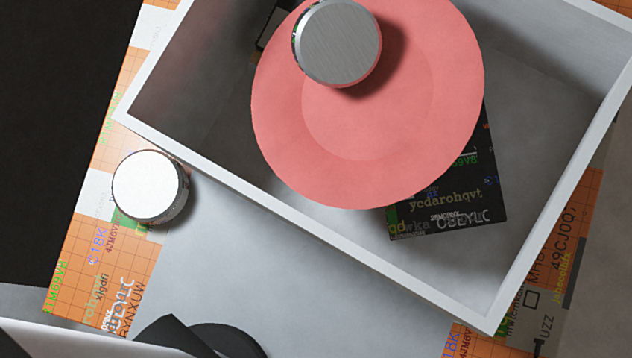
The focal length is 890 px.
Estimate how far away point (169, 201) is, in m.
1.003
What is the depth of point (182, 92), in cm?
92.3
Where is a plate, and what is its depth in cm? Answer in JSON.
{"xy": [375, 115], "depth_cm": 87.2}
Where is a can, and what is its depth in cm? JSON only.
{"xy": [150, 186], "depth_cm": 100.9}
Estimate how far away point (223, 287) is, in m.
1.012
